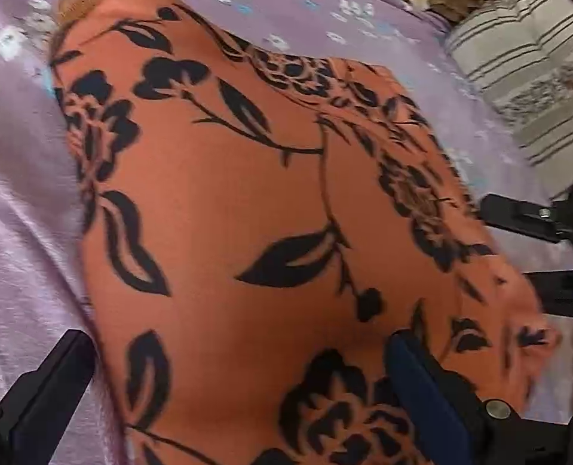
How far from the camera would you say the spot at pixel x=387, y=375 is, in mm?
It's about 107 mm away.
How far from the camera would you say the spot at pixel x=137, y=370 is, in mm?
90 mm, roughly.
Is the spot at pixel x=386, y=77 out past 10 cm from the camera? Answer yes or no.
Yes
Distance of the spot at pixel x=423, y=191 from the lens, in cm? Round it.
Maybe 18 cm.
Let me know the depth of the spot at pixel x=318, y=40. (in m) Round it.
Somewhere near 0.33 m.
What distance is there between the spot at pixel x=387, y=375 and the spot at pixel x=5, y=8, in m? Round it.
That's roughly 0.30 m.
